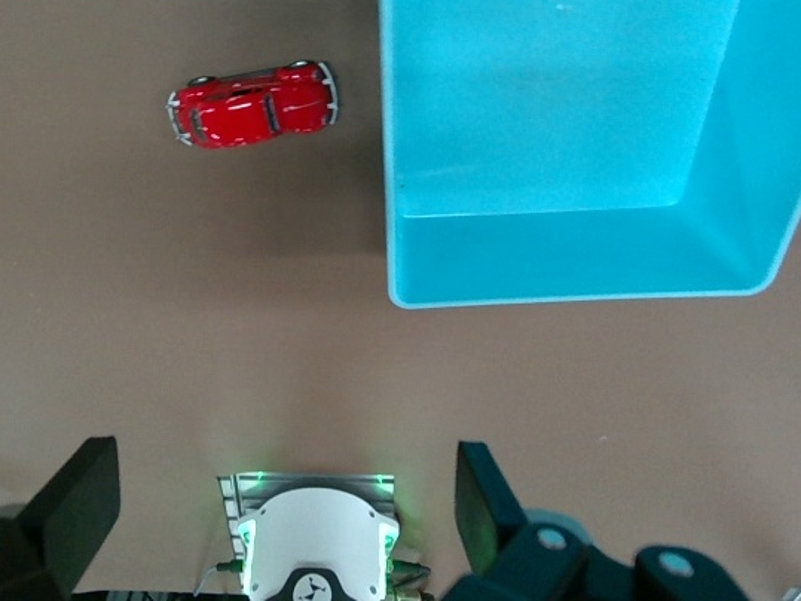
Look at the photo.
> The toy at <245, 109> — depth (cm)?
37.8 centimetres
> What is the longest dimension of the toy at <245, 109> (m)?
0.116 metres
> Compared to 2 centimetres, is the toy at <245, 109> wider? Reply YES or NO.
YES
